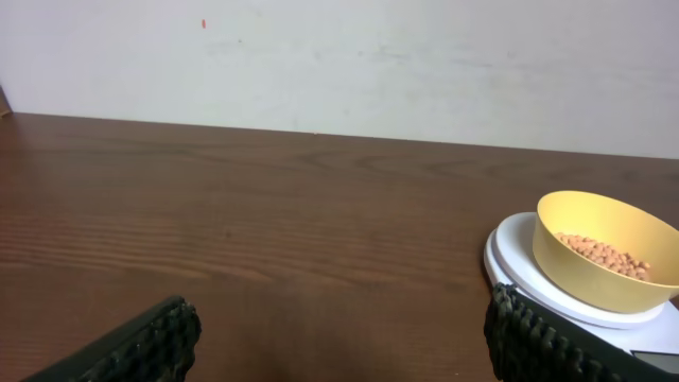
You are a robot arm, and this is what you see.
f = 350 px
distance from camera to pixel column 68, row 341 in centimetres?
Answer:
24.8 centimetres.
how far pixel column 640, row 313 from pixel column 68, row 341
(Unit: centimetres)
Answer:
42.9 centimetres.
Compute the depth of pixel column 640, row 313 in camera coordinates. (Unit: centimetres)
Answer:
26.2 centimetres.
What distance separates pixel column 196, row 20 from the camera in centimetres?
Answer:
51.8 centimetres.
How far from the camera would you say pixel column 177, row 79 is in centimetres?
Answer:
56.1 centimetres.
